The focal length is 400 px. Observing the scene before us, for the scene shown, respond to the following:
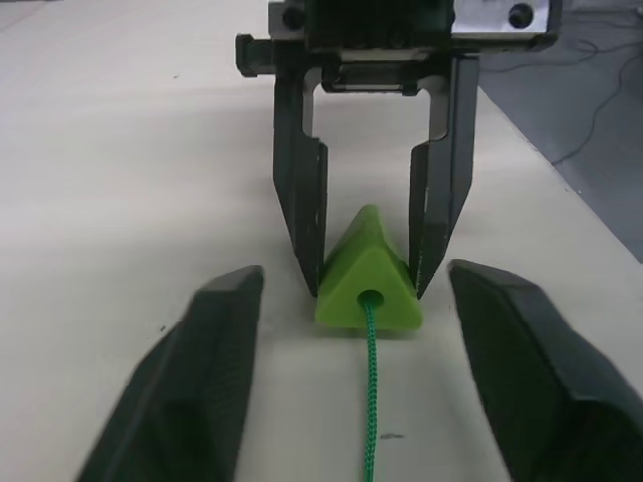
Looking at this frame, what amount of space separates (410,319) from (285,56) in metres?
0.086

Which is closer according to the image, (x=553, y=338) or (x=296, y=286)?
(x=553, y=338)

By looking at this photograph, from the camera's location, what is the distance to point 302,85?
0.394 ft

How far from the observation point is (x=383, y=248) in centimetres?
11.1

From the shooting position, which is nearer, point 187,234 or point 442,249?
point 442,249

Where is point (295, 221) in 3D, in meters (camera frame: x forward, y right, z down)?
(0.122, -0.008, -0.006)

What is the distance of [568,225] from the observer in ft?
0.527

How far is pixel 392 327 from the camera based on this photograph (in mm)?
118

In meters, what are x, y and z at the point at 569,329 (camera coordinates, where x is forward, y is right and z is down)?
(0.063, 0.040, 0.015)

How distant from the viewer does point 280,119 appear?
0.122m

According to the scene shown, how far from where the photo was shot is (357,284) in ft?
0.374

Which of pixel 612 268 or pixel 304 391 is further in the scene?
pixel 612 268

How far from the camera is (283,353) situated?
120mm

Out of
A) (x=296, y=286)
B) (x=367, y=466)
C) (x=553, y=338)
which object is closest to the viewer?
(x=553, y=338)

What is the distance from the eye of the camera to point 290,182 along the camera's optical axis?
12.2 cm

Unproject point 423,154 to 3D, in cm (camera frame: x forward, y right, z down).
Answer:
(11.8, 3.0, -2.5)

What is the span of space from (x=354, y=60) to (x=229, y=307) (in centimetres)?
8.3

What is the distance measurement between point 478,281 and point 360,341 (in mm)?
51

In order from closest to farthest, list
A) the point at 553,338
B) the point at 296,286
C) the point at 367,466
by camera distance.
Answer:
the point at 553,338 < the point at 367,466 < the point at 296,286

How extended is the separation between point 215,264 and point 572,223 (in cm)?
14.3

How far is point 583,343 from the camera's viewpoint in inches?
2.41

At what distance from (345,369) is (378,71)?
0.313 ft

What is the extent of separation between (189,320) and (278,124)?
0.245 ft
